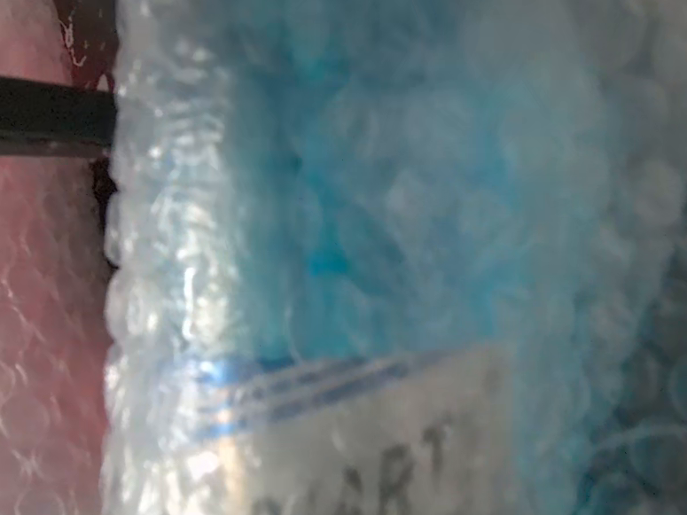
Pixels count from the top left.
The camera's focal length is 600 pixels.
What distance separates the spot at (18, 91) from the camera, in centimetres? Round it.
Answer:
10 centimetres.
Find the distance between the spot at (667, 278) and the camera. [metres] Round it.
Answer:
0.09 metres.
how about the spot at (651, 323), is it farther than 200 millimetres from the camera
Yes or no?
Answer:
No.
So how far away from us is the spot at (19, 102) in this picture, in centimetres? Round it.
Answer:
10 centimetres.
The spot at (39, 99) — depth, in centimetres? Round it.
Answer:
10 centimetres.
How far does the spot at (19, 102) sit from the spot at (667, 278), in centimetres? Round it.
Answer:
10 centimetres.
